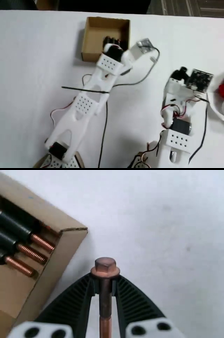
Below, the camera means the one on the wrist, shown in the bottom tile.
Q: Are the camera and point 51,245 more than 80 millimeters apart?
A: Yes.
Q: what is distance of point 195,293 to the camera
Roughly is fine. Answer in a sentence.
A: The camera sees point 195,293 at a depth of 169 millimeters.
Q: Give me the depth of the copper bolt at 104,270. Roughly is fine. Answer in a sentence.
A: The distance between the camera and the copper bolt at 104,270 comes out to 121 millimeters.
